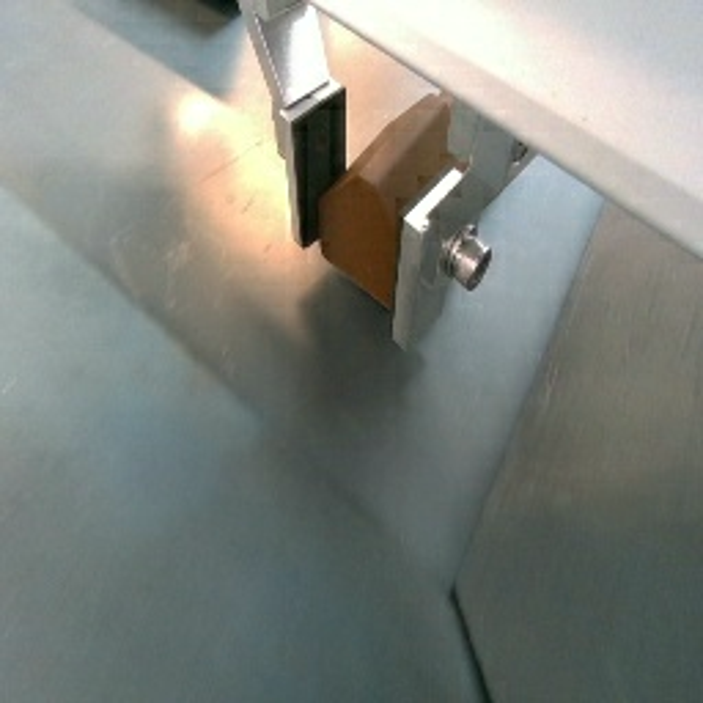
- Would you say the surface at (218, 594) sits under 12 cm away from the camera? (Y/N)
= Y
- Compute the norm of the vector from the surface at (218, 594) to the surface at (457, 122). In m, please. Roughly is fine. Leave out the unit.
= 0.09
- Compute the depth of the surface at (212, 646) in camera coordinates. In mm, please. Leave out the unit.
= 76
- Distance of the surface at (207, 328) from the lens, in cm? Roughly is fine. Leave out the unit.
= 16
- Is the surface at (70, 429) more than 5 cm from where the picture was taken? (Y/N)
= Y
